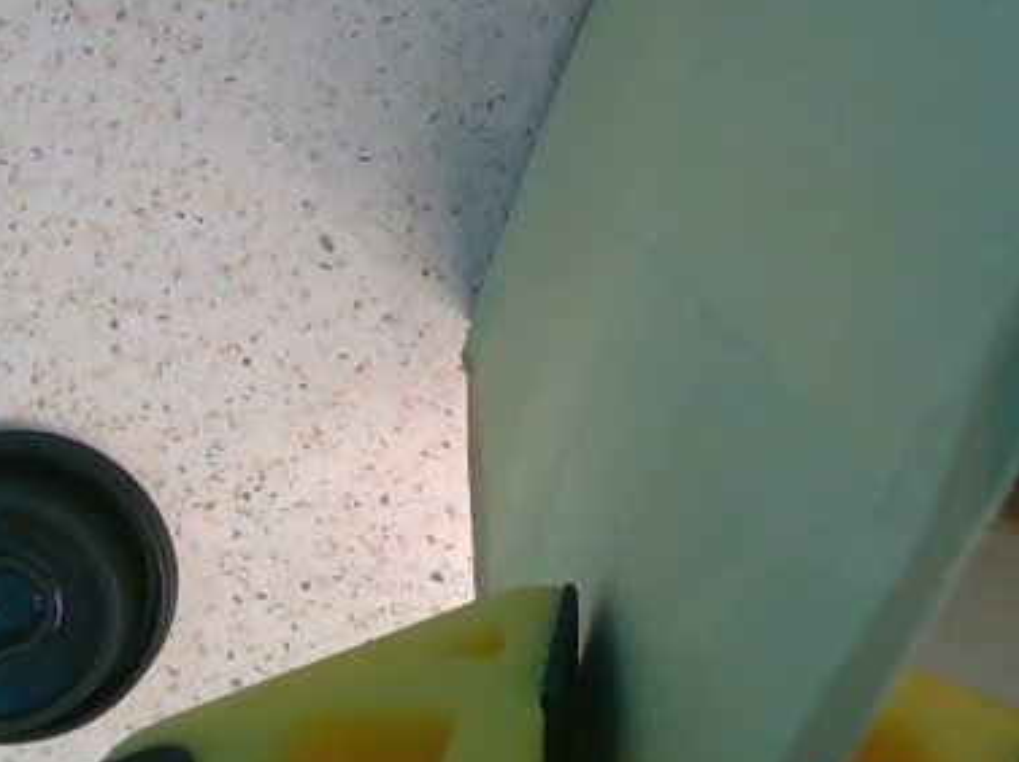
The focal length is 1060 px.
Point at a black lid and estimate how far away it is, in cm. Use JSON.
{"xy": [6, 593], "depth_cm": 28.8}
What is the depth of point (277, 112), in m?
0.300
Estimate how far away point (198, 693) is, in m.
0.311
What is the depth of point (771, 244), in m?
0.083
